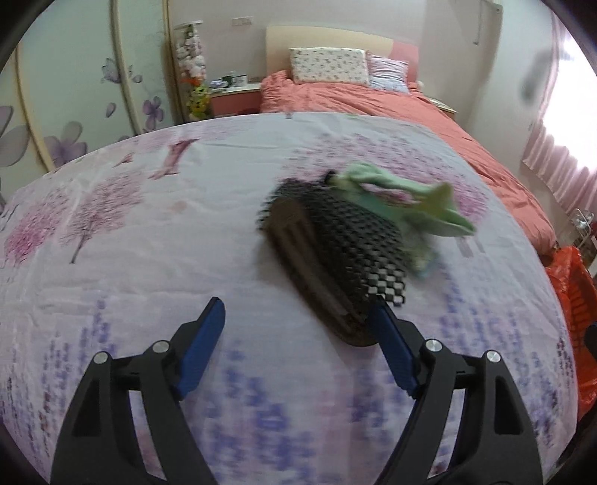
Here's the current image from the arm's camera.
> Say the depth of pixel (334, 405). Use meters.
about 0.097 m
> Roughly how much farther back than pixel (313, 244) is pixel (184, 68) in meters?
about 1.197 m
> Where along the depth axis is pixel (271, 230), counting from the camera in meters?
about 0.154 m
> Depth estimate for pixel (363, 390), please. Use meters.
about 0.101 m
